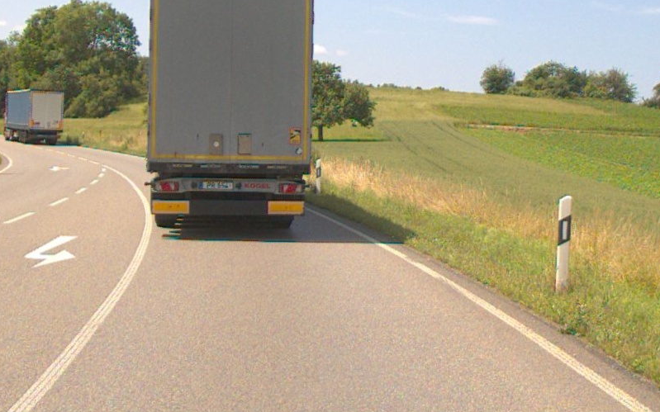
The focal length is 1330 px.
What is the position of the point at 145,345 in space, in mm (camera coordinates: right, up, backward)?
(-1385, -1001, -10144)

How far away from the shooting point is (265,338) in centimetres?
1051

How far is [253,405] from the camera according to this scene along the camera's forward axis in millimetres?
7971

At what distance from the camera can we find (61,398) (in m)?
8.16

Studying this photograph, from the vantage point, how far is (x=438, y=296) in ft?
44.3

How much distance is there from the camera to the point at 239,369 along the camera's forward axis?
9.19 meters

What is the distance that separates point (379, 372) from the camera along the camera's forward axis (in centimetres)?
901

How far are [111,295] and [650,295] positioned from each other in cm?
572

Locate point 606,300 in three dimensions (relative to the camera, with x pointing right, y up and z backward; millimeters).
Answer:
(2607, -846, -12541)

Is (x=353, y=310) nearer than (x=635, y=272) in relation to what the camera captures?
Yes

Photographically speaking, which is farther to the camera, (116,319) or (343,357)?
(116,319)

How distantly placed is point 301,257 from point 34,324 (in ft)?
22.8

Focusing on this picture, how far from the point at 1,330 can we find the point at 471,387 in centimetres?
425

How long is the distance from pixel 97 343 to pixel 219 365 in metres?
1.38

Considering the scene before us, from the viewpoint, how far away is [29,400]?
26.6 ft

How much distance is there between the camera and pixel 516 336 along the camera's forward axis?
35.3 ft

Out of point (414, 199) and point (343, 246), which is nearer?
point (343, 246)

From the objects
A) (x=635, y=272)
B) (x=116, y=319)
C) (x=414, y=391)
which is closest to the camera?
(x=414, y=391)

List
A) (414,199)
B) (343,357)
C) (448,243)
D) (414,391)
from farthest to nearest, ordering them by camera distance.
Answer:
(414,199)
(448,243)
(343,357)
(414,391)

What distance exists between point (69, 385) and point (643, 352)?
4061 mm

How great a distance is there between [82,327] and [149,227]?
1190 cm

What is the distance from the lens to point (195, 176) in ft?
75.3

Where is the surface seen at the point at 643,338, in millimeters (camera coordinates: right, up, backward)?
(2451, -986, -10436)
